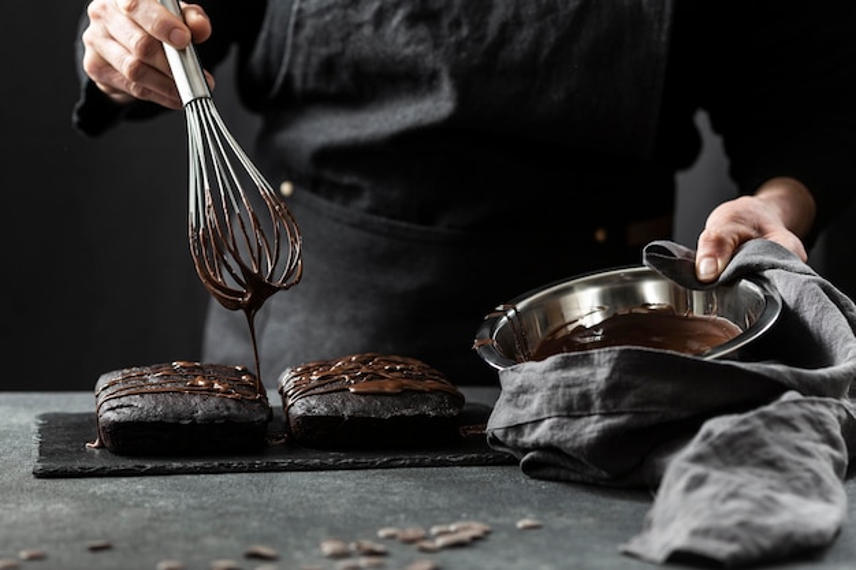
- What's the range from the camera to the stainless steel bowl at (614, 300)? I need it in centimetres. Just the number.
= 139.5
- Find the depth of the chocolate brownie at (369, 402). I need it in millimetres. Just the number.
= 1308
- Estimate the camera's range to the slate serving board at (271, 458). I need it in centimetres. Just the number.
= 127.5
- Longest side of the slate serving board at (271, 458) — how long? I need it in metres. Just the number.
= 0.325
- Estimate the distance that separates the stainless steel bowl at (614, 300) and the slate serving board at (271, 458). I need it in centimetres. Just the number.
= 29.4
